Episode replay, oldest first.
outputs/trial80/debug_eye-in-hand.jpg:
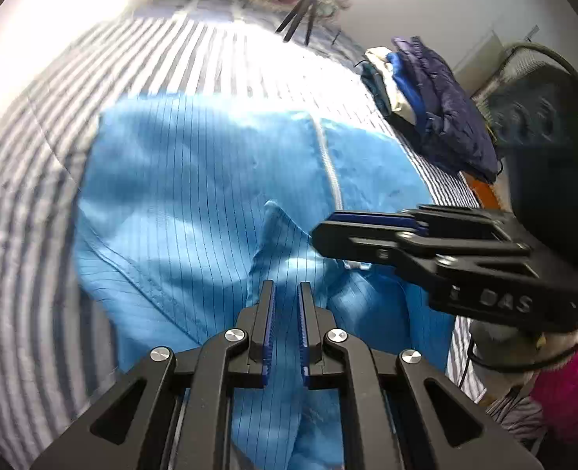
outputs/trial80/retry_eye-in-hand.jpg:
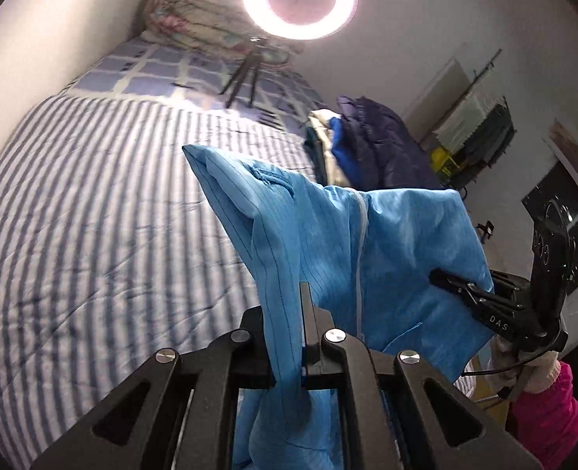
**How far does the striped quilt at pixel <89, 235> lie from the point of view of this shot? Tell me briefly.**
Around 0.228 m.

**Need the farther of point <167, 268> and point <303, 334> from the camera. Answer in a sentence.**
That's point <167, 268>.

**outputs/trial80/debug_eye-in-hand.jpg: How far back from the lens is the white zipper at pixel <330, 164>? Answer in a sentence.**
The white zipper at pixel <330, 164> sits about 0.219 m away.

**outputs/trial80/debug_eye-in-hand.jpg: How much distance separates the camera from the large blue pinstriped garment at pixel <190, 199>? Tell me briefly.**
0.149 m from the camera.

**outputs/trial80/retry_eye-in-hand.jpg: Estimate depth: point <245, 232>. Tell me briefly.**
Roughly 0.092 m from the viewpoint.

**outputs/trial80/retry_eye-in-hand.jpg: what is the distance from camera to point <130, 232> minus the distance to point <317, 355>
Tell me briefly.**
0.187 m, approximately.

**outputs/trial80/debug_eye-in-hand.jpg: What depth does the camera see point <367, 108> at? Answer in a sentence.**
Its depth is about 0.476 m.

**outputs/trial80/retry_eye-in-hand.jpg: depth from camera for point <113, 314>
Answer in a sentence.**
Point <113, 314> sits about 0.199 m away.

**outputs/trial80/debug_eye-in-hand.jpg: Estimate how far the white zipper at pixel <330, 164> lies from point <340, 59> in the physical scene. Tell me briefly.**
Just about 0.726 m.

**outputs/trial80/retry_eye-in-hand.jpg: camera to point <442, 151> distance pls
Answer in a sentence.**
It's 2.088 m away.

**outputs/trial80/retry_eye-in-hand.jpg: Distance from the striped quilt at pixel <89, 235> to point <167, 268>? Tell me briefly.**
0.117 m

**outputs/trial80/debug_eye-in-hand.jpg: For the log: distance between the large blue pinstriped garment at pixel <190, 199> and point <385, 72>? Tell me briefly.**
Looks like 0.589 m.

